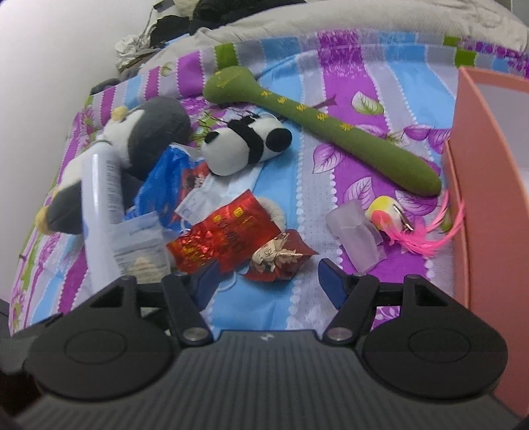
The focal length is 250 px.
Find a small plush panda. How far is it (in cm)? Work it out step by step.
Pixel: (245, 146)
Endpoints: (236, 119), (255, 165)
Apparent size = sqrt((255 - 236)**2 + (165 - 119)**2) = 50 px
Actual size ~ 6.0 cm
Depth = focal length * actual size / apparent size = 250 * 6.0 / 50 = 30.0 cm
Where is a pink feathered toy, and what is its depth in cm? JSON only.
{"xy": [397, 218], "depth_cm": 19.0}
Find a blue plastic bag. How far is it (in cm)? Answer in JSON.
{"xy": [165, 185], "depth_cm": 25.6}
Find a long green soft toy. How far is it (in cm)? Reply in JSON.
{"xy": [331, 122], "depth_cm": 27.0}
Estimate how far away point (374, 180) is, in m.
0.24
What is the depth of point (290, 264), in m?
0.20
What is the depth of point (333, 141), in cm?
27.2
